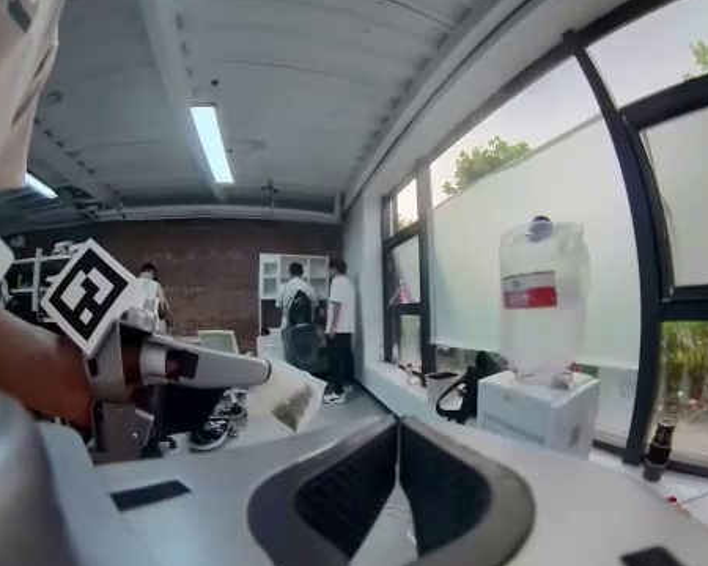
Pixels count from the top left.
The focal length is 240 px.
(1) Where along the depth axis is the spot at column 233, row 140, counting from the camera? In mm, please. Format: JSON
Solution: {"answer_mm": 2354}
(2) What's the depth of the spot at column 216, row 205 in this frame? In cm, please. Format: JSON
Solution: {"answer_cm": 332.3}
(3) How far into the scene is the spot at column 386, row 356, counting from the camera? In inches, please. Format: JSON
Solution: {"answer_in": 113.4}
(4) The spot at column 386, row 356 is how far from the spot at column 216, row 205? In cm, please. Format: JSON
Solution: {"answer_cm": 322.9}
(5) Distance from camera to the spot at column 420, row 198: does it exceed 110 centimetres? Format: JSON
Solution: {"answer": true}
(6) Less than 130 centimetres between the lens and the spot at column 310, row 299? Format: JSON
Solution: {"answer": false}
